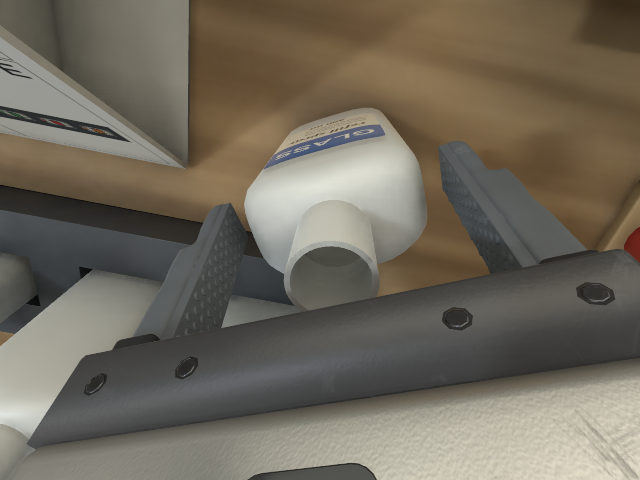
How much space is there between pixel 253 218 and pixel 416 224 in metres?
0.06

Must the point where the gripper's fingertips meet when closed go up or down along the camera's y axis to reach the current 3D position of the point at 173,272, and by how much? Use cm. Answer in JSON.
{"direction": "down", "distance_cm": 3.1}

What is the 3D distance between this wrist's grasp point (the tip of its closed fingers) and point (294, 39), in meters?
0.12

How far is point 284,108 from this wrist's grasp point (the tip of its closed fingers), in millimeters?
113

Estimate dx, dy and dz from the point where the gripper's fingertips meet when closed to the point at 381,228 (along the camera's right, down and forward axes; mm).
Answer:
(15, 16, -33)

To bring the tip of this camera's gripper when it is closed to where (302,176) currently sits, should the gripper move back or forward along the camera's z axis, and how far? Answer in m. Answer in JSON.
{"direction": "back", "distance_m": 0.033}

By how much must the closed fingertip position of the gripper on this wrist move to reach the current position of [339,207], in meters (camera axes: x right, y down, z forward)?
(0.000, 0.009, -0.044)

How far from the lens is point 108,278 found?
0.26 metres

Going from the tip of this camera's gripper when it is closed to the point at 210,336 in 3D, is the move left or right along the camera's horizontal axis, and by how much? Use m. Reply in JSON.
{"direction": "left", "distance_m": 0.029}

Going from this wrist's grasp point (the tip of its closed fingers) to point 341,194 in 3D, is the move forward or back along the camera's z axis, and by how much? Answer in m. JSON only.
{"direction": "back", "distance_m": 0.038}

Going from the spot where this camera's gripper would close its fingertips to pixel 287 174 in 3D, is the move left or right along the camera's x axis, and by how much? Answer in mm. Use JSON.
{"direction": "left", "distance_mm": 18}

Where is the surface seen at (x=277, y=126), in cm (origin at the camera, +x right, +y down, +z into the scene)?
(-2.9, -7.8, 24.1)

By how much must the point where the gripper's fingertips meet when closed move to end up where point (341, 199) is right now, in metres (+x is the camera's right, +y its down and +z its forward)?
(0.001, 0.006, -0.038)

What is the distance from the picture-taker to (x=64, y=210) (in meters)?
0.26

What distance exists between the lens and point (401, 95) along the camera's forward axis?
0.745ft

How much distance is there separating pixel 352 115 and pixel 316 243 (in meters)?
0.14

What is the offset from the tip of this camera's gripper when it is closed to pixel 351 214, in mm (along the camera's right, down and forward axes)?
(3, 12, -46)

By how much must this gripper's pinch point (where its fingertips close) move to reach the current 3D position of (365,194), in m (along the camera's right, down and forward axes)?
(0.008, 0.005, -0.038)

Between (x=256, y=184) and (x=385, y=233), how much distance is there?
0.05 m

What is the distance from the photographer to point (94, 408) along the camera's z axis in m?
0.07
